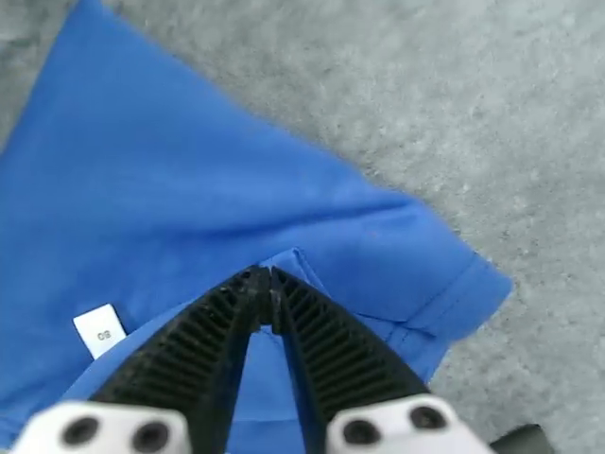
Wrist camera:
### Checking: how far is the surface at 144,237 from the surface at 79,80 (meters)?
0.058 m

### I'm trying to figure out if the surface at 537,267 or the surface at 79,80 is closer to the camera. Which?
the surface at 79,80

### What's the camera's distance to the surface at 543,143 (meters)?
0.180 m

### Let me know the depth of the surface at 406,336. I need it in meters.
0.168 m

### Tell me the distance from the camera to the surface at 27,129. I need it in meters.
0.147 m

